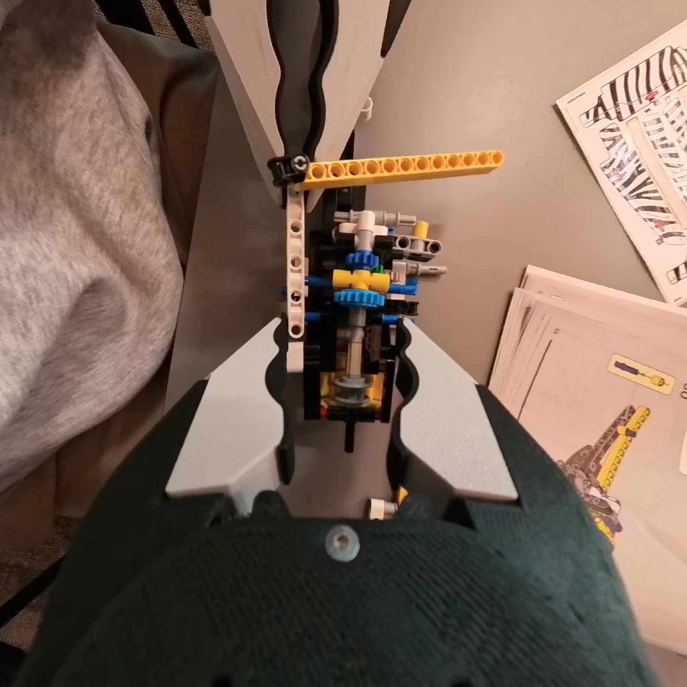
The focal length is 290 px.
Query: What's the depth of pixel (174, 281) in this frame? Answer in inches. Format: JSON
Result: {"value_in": 7}
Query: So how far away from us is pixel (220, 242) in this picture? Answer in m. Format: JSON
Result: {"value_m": 0.18}
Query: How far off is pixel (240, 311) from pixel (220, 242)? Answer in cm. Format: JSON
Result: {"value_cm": 4}
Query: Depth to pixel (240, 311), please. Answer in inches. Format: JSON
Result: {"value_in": 7}
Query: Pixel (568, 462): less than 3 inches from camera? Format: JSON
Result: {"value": false}
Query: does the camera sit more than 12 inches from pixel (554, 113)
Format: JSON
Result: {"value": false}
